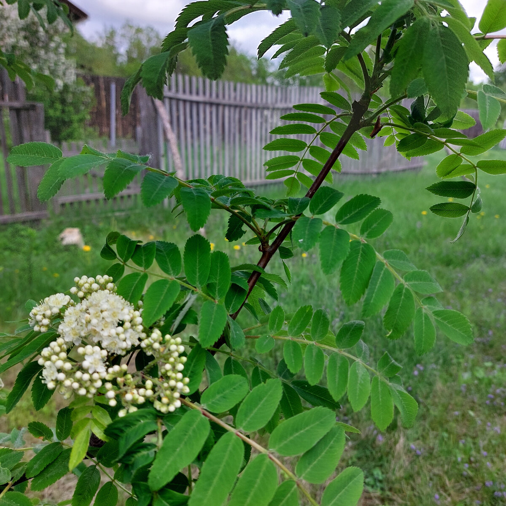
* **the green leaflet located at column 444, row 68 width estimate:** 1.0 inches
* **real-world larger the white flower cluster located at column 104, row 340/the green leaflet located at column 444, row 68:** the white flower cluster
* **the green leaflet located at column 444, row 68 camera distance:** 12.1 inches
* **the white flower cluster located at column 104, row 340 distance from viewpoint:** 12.3 inches
